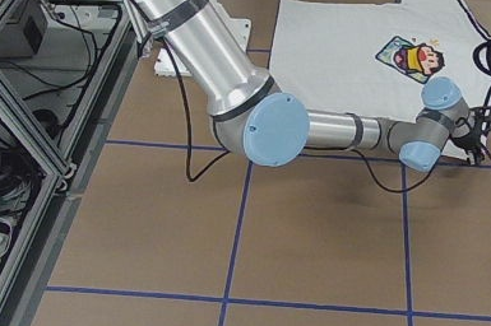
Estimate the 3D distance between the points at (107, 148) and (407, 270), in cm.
83.4
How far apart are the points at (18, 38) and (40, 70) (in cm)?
18.3
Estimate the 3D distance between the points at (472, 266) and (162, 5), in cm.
83.8
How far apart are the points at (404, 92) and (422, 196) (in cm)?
35.2
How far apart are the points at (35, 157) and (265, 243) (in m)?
1.402
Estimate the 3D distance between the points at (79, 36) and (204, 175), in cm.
189.5
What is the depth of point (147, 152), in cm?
125.3
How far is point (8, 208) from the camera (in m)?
1.966
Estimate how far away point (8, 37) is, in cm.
240.1
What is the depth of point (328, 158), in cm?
124.0
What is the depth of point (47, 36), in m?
2.589
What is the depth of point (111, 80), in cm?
256.5
